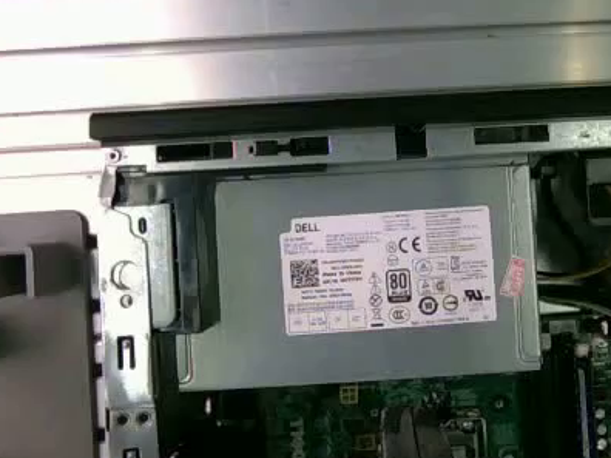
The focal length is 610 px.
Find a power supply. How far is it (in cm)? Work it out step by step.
Location: (363, 279)
Edge pixels: (219, 282), (532, 263)
Span in pixels = √((532 − 219)² + (282 − 263)²) = 314 px
True span ≈ 11.5 cm
Depth = focal length × true span ÷ span in pixels = 610 × 11.5 ÷ 314 = 22.3 cm
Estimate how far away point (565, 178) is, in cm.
38.0
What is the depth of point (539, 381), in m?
0.362
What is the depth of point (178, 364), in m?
0.221
